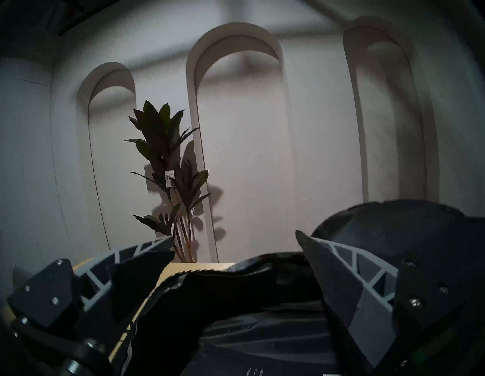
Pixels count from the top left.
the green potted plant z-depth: 1.447 m
